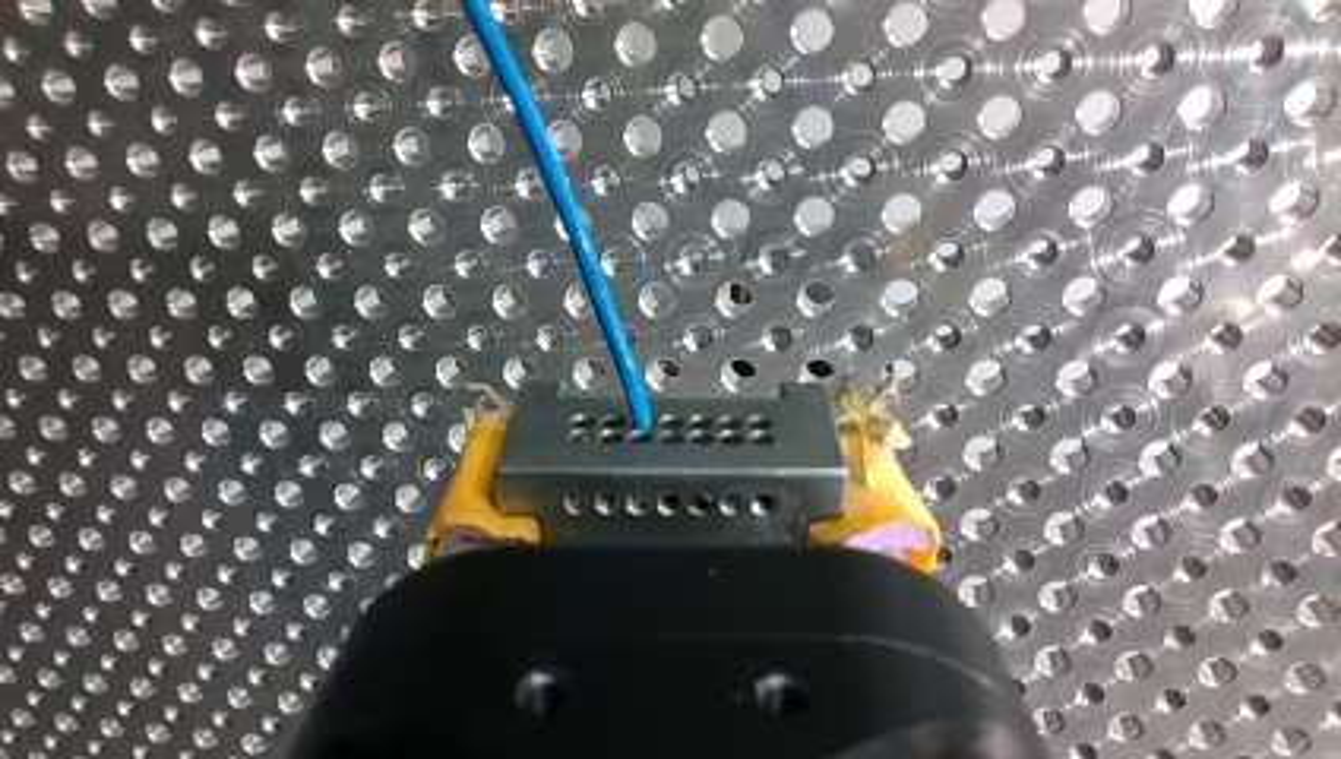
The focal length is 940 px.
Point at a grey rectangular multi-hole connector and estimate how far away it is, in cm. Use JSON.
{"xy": [732, 475], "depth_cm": 11.7}
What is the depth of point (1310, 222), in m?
0.202
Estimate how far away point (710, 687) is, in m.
0.073
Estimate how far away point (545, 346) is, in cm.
25.4
